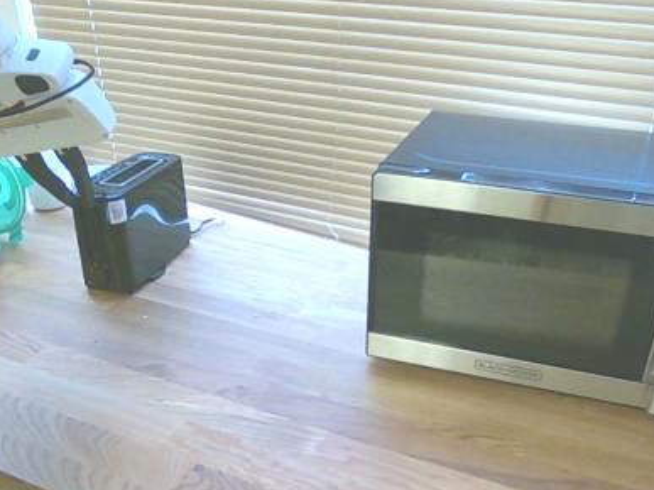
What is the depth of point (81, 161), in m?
0.807
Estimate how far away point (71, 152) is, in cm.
79.0
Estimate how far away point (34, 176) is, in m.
0.822
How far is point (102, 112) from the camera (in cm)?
74.3
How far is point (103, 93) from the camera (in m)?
0.752
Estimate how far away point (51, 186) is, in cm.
83.4
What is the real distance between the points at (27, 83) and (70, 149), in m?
0.104
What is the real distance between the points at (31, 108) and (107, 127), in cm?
8.2
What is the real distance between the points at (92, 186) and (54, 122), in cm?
10.3
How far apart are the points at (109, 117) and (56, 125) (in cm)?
5.9
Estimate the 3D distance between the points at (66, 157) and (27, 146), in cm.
4.3
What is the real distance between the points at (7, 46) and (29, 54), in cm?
2.1
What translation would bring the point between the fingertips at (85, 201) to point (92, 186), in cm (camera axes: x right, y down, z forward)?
2.1, -1.3, -3.3
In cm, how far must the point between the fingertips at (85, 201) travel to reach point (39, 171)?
6.9
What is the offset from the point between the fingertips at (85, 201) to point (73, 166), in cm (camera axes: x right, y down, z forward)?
0.9, -3.2, -6.1
